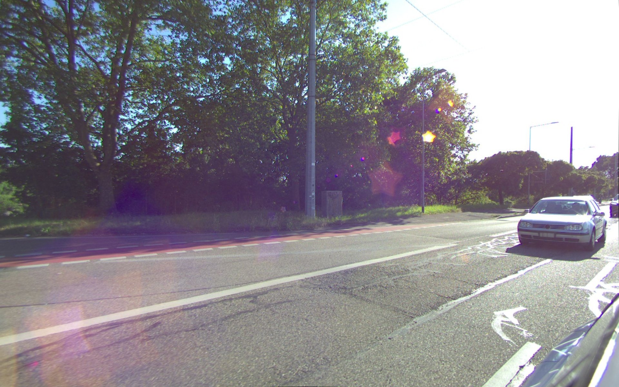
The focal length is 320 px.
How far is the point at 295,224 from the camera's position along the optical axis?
14.0 m

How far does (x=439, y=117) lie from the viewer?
23.5 metres

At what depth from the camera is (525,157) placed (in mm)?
30949

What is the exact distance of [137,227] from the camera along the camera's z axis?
40.9 feet

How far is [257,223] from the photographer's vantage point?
45.3 feet

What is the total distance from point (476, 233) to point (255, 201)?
1318cm

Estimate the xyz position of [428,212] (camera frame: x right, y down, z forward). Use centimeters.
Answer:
(798, 139, 2069)

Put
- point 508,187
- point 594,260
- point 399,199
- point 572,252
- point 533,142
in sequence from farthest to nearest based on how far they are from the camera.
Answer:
point 533,142, point 508,187, point 399,199, point 572,252, point 594,260

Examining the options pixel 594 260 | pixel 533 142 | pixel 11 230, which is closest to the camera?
pixel 594 260

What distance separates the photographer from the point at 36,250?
8.22 m

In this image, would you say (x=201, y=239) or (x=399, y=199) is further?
(x=399, y=199)

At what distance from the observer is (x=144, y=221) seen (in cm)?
1370

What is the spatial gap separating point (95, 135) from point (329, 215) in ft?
46.9

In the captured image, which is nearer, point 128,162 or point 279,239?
point 279,239

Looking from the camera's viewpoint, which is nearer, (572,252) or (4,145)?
(572,252)

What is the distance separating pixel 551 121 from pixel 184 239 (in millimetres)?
38710

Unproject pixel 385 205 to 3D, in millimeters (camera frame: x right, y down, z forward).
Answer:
(6067, 1118, 24154)

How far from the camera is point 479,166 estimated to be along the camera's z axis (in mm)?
34932

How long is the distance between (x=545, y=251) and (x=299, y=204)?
1475cm

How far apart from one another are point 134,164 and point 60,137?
350 cm

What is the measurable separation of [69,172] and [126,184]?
10.3 ft

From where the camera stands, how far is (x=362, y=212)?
1922 cm

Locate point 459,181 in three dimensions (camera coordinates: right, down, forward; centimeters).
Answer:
(1469, -81, 3053)
